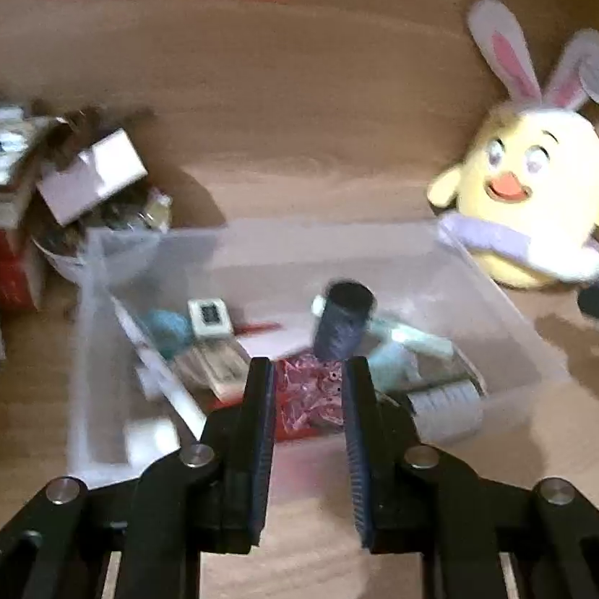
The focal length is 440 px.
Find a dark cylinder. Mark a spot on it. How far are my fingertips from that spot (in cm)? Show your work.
Where the fingertips would meet: pixel (310, 375), depth ≈ 13.1 cm
Dark cylinder: pixel (345, 328), depth ≈ 21.8 cm
Forward = object depth − fingertip depth = 21.8 − 13.1 = 8.7 cm
Right of the fingertips ≈ 1.7 cm
Down from the fingertips ≈ -0.1 cm
Straight-line distance = √(forward² + right² + down²) = √(8.7² + 1.7² + (-0.1)²) = 8.9 cm
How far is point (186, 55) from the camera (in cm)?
31.0
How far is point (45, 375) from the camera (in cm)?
24.6
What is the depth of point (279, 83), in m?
0.351
